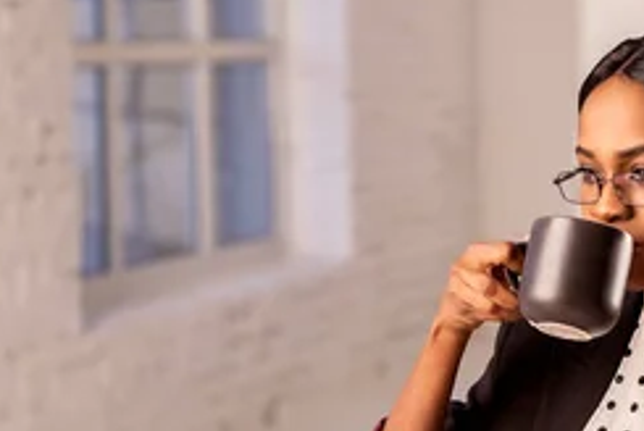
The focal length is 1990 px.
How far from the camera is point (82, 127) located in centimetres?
476

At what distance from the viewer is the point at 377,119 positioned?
6.02m

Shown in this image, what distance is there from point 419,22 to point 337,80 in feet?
2.25

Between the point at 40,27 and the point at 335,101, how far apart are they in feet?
5.62

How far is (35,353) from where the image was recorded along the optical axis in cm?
421

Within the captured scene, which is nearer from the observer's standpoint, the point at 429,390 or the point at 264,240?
the point at 429,390

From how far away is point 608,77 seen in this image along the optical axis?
6.55 feet

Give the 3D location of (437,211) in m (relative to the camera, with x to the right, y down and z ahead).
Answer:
(0.38, -0.01, 6.49)

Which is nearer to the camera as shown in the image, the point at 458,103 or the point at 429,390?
the point at 429,390

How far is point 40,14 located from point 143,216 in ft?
3.13

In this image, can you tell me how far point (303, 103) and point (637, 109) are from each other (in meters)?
3.89

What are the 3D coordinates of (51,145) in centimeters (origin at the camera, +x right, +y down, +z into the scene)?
(-56, -14, 424)

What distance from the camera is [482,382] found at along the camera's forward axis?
2.07 m

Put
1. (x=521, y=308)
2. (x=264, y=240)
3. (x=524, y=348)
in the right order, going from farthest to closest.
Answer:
1. (x=264, y=240)
2. (x=524, y=348)
3. (x=521, y=308)

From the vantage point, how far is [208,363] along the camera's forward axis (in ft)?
16.3

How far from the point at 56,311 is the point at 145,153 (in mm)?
849

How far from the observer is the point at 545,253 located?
1.72 m

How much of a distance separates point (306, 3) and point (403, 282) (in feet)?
3.06

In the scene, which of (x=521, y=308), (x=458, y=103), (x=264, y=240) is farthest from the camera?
(x=458, y=103)

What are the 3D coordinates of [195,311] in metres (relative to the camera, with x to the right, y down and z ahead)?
(-0.31, 0.23, 4.86)

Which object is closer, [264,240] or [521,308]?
[521,308]

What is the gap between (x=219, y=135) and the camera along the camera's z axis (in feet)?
18.2

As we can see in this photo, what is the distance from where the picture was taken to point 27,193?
416cm
